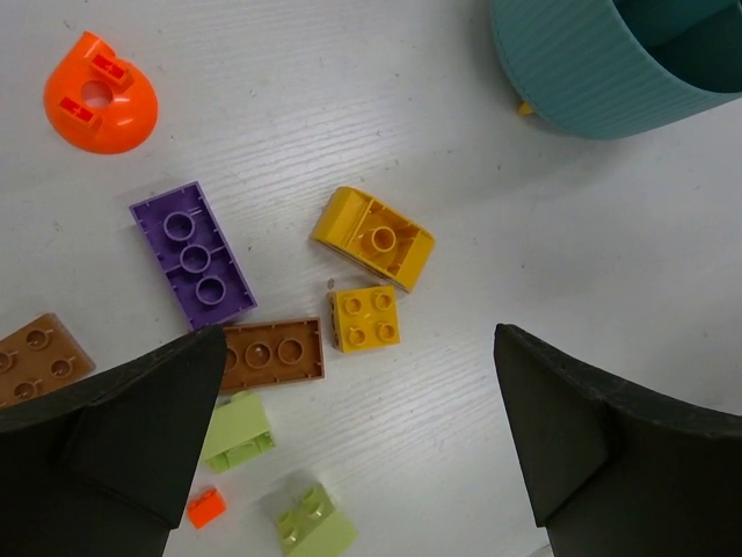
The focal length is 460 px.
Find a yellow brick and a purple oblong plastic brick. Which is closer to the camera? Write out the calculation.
Yellow brick: pixel (364, 313), depth: about 23.4 cm
Purple oblong plastic brick: pixel (176, 221), depth: about 20.7 cm
Comparison: 20.7 < 23.4
Answer: purple oblong plastic brick
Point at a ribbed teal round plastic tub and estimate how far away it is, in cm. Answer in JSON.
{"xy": [570, 55], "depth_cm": 22.1}
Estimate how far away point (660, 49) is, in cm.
24.7
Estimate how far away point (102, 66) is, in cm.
20.0
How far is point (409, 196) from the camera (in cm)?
26.3
